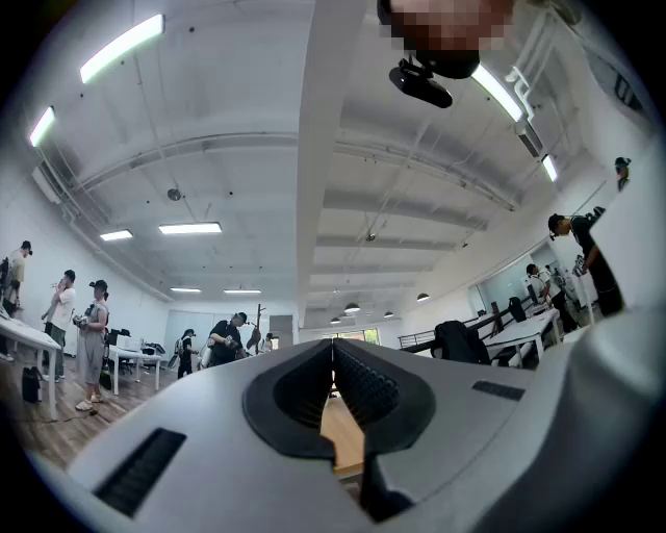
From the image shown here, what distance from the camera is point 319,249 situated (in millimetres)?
4419

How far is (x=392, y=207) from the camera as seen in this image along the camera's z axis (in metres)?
3.178

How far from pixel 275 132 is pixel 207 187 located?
1.668m

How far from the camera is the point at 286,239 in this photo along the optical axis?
3876 millimetres

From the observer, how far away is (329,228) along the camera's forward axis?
3776 mm

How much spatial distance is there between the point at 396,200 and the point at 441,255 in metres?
4.183

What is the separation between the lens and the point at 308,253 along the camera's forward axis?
1.812 meters

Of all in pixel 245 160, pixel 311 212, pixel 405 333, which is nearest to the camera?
pixel 311 212

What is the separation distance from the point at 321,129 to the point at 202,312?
22.958ft

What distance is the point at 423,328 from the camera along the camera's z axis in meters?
6.598

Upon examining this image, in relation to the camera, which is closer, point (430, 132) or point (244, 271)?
point (430, 132)

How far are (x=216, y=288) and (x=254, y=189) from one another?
5141mm

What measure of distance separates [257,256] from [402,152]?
4.291 m

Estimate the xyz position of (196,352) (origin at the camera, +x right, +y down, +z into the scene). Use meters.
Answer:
(-4.818, 3.111, 4.055)

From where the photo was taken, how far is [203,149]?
4.753ft

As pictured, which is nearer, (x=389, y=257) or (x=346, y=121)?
(x=346, y=121)

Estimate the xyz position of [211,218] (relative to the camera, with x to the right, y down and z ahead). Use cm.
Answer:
(-258.7, -99.6, 280.2)

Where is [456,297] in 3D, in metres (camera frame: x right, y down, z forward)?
(5.225, 1.385, 5.557)

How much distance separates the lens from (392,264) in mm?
5875

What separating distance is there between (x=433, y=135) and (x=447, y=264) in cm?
567.3

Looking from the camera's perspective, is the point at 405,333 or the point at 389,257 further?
the point at 405,333

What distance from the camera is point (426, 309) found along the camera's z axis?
674.7 centimetres

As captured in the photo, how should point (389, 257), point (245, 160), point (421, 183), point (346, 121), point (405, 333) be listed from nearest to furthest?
point (346, 121) → point (245, 160) → point (421, 183) → point (389, 257) → point (405, 333)
